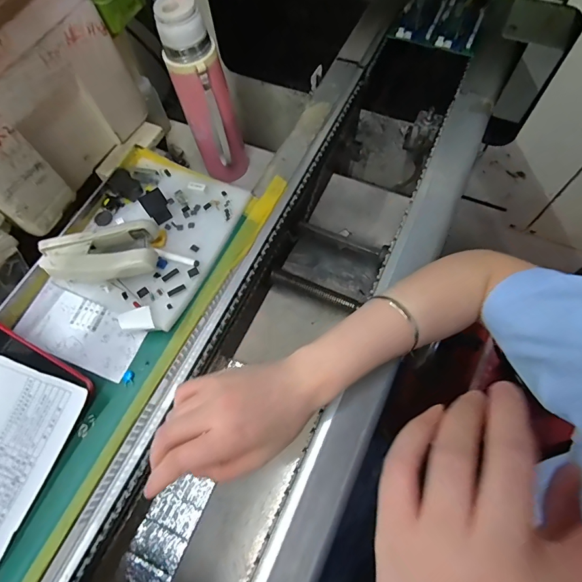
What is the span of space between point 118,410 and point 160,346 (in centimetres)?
7.0

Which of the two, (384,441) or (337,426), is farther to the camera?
(384,441)

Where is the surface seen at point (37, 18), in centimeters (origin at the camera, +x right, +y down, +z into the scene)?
(-26.7, -28.7, 40.1)

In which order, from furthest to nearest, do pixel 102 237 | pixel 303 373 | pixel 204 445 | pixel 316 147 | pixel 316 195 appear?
pixel 316 195 → pixel 316 147 → pixel 102 237 → pixel 303 373 → pixel 204 445

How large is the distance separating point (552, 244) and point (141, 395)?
0.722 m

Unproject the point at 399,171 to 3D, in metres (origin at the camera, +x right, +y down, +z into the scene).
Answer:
(0.193, -0.213, 0.678)

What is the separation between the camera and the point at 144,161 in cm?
46.7

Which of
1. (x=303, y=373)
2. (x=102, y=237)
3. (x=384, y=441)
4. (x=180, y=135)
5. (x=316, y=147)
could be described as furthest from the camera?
(x=384, y=441)

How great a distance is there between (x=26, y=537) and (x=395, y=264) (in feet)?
1.401

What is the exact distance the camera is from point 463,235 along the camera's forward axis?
0.729 metres

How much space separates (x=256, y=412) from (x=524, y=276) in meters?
0.235

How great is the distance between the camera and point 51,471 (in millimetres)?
340

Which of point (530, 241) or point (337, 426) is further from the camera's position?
point (530, 241)

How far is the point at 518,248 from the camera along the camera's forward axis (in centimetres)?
72.7

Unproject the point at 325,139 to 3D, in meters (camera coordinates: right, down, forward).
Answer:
(0.046, -0.199, 0.500)

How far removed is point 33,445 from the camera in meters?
0.342

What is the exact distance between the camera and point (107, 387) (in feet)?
1.221

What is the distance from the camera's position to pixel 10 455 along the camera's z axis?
0.339 m

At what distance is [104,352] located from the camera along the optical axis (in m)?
0.388

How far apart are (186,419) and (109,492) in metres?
0.146

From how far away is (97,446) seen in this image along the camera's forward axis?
35.1 cm

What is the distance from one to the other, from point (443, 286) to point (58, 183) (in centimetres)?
47.7
